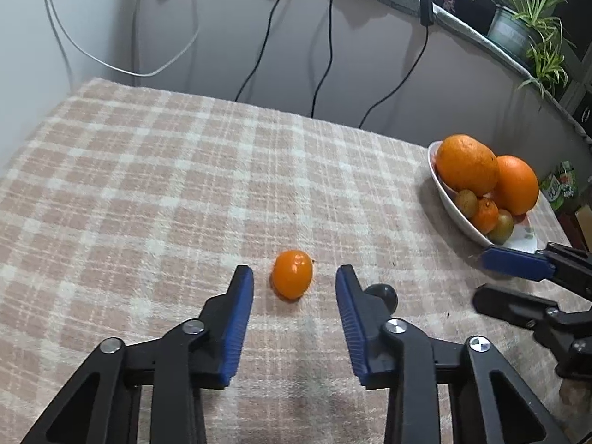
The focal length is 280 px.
**Hey, quick question: would the small loose tangerine be too wide for the gripper if the fingers open to 2 inches?
[1] No
[2] Yes**
1

**Quick one: in the image, is the checked cloth at (125, 189) down or up from the small loose tangerine?
[1] up
[2] down**
1

**To end up at the checked cloth at (125, 189), should the small loose tangerine be nudged left or right?
[1] right
[2] left**
2

